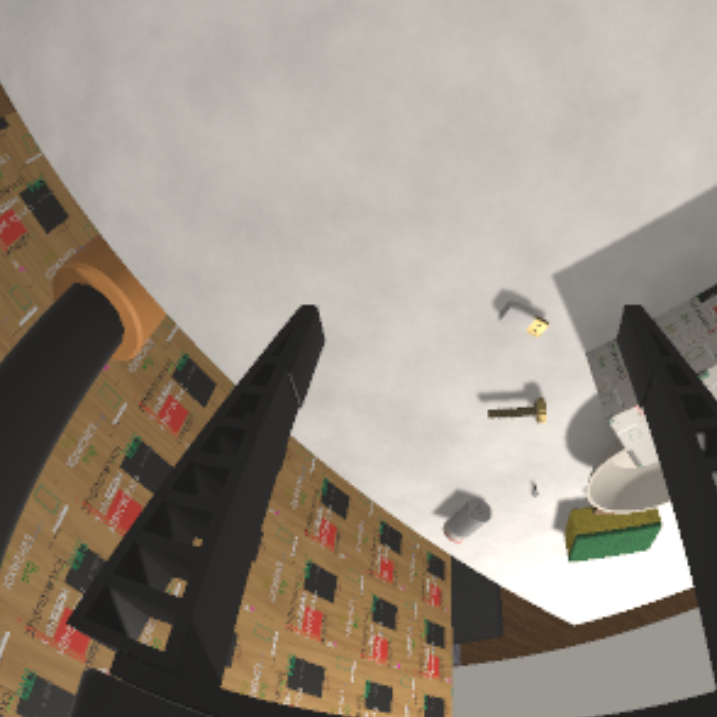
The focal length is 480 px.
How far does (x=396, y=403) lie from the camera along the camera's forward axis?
0.363m

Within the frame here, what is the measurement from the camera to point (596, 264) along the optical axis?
10.17 inches

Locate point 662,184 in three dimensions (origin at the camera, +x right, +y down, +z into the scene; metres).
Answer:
(0.169, -0.093, 0.216)

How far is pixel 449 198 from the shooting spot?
0.248 meters

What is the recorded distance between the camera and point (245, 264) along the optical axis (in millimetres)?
301

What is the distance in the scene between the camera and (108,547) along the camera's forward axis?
0.467 m

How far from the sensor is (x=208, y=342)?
13.98 inches

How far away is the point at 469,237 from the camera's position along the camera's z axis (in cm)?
26.1

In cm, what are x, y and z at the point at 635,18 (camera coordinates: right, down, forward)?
(13.1, -16.3, 16.1)

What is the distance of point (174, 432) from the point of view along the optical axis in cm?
60.9
